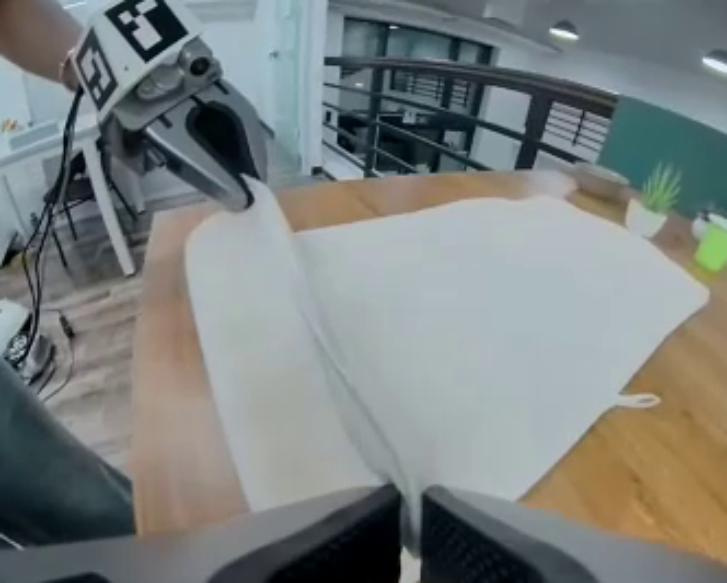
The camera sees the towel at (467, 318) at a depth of 9.9 in.
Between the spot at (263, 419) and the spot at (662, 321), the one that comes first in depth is the spot at (263, 419).
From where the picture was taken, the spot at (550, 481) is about 5.7 in away.
